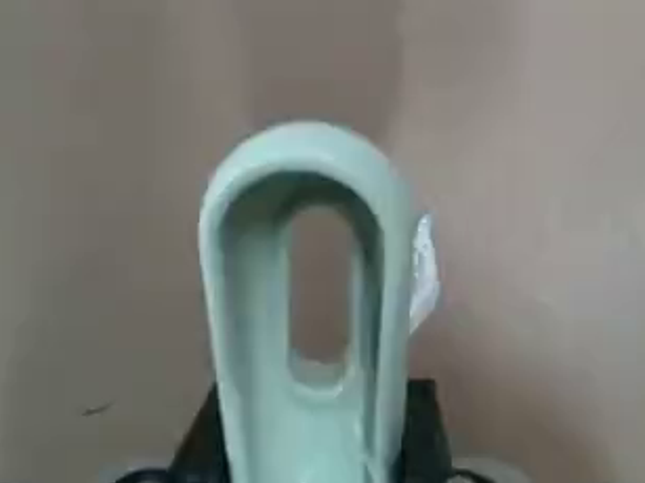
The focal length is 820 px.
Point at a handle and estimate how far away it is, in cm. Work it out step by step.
Position in the image: (309, 429)
Opposite edges: (219, 387), (404, 387)
Size in the image = 404 - 219 = 185 px
Actual size ≈ 3.2 cm
Depth = focal length × actual size / size in the image = 820 × 3.2 / 185 = 14.2 cm
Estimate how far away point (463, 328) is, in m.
0.262
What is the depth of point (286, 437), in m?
0.152
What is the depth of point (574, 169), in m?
0.247
